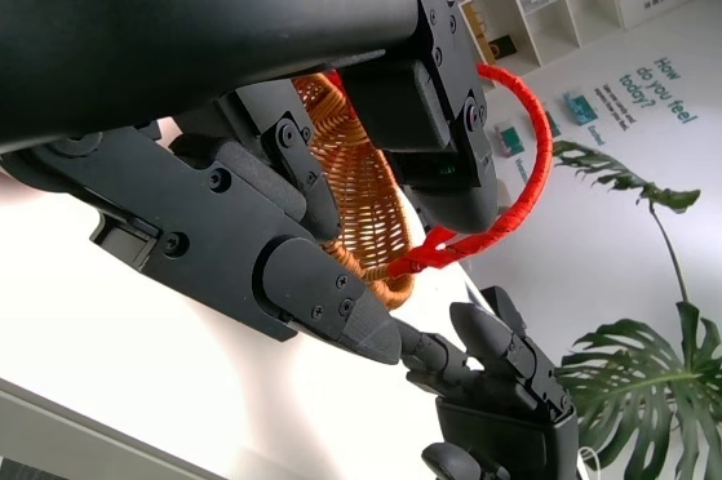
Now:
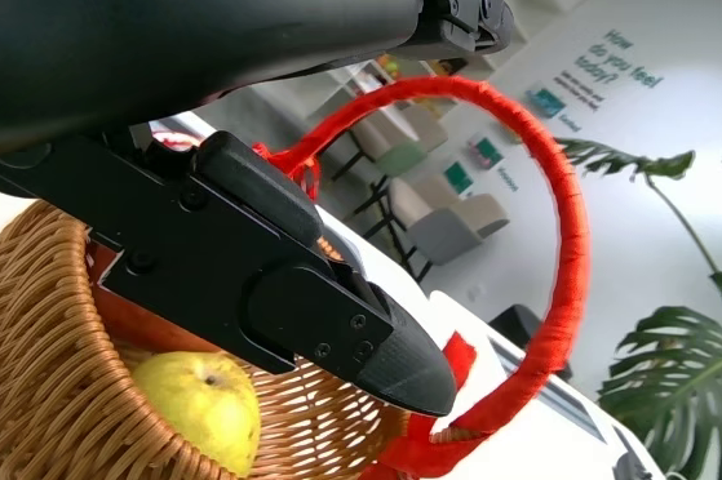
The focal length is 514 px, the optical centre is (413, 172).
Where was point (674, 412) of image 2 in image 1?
[607, 406]
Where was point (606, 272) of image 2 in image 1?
[588, 282]
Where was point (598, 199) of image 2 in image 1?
[600, 210]
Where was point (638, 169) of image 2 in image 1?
[644, 194]
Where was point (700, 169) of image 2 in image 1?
[702, 209]
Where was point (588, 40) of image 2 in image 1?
[638, 61]
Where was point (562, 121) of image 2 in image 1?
[589, 132]
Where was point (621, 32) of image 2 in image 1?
[672, 62]
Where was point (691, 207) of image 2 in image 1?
[683, 240]
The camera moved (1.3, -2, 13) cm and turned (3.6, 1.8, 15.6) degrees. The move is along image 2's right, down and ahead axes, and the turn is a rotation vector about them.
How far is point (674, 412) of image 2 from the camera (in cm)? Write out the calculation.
Match in image 1: (607, 406)
Lens distortion: small
With the camera's turn undone = (607, 406) rotated by (-3.6, -1.8, -15.6) degrees = (655, 382)
Disparity in y = 382 − 412 = -30 px
Pixels from centre = 382 − 172 = 210 px
Depth = (focal length × move down − pixels from centre × move ahead) / disparity = (514 × (-2) − 210 × 13) / (-30) = (-1028 − 2730) / (-30) = -3758 / (-30) = 125.3 cm
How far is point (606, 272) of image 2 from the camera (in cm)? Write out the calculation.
Match in image 1: (588, 282)
Lens distortion: small
With the camera's turn undone = (588, 282) rotated by (-3.6, -1.8, -15.6) degrees = (600, 265)
Disparity in y = 265 − 272 = -7 px, too small to triangulate
Depth ≈ 273.8 cm
